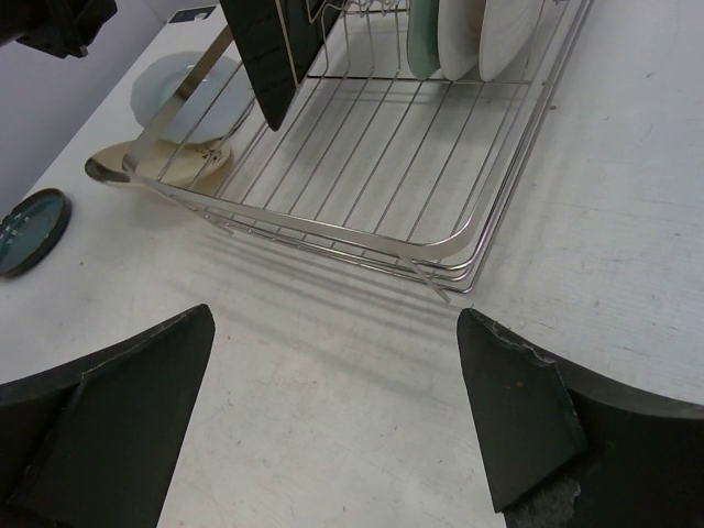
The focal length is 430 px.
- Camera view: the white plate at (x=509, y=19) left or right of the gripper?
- right
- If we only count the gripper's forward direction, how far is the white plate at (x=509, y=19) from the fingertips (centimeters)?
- 24.1 cm
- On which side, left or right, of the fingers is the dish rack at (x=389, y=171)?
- right
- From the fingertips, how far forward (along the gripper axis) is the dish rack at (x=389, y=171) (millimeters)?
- 238 mm
